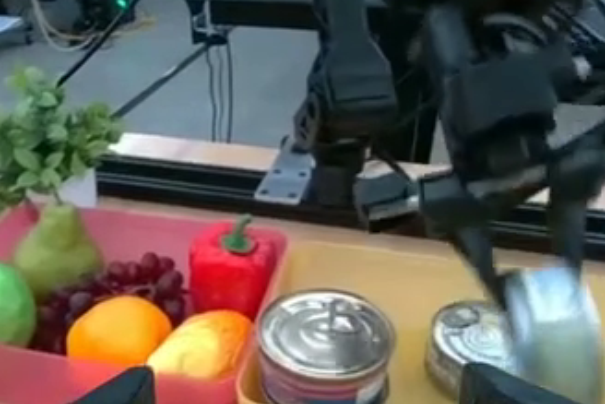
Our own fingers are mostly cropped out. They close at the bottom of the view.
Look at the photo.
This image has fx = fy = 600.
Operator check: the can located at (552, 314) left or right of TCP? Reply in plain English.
I'd say right.
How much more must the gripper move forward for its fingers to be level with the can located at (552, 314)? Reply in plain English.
Approximately 21.0 cm.
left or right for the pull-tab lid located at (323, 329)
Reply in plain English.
Going by the photo, right.
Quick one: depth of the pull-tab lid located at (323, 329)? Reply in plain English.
It's 37.0 cm away.
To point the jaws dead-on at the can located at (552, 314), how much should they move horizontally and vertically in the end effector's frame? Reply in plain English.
To center the can located at (552, 314) on the tool axis, the gripper moves 15.7 cm right and 7.5 cm down.
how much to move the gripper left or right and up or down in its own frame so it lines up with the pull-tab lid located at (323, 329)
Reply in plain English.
It's 3.3 cm right and 9.9 cm down in the gripper's frame.
